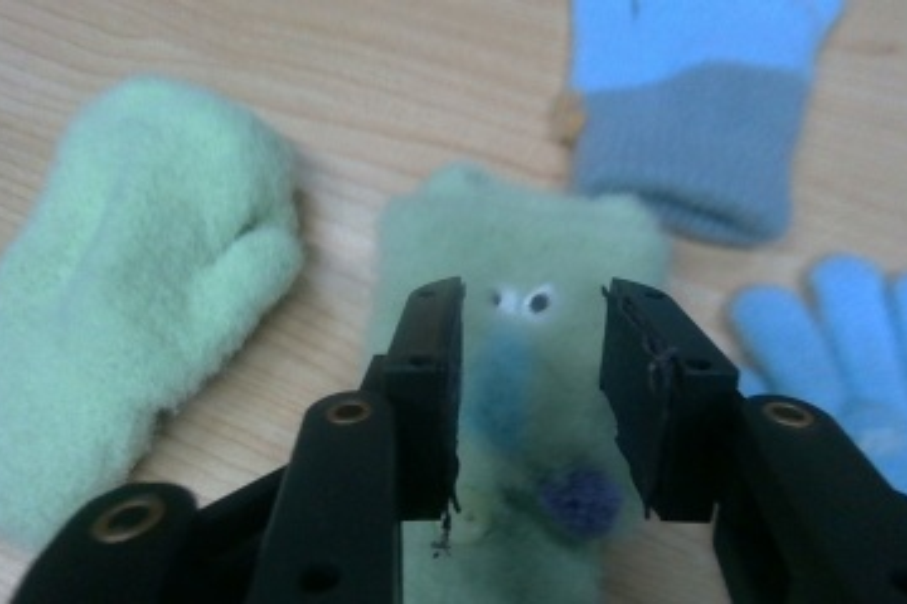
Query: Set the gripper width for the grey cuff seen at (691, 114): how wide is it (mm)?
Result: Approx. 56 millimetres
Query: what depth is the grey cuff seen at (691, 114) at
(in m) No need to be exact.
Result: Approx. 0.16 metres
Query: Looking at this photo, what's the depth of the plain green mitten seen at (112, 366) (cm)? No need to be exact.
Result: Approx. 12 centimetres
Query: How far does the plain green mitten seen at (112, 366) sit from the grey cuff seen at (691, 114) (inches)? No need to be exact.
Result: Approx. 6 inches
